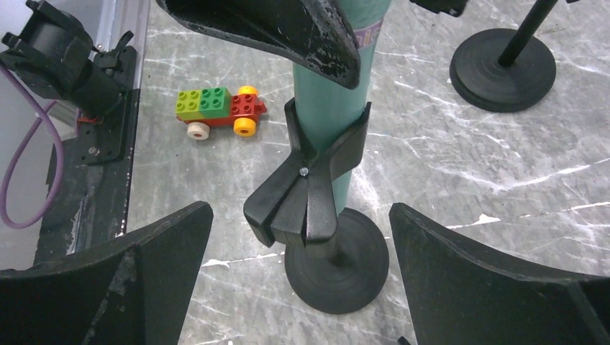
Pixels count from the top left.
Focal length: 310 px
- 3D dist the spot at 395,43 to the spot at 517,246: 29.0 centimetres
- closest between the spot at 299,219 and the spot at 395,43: the spot at 299,219
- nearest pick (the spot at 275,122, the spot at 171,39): the spot at 275,122
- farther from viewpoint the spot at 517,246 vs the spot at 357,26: the spot at 517,246
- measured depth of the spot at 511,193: 33.0 centimetres
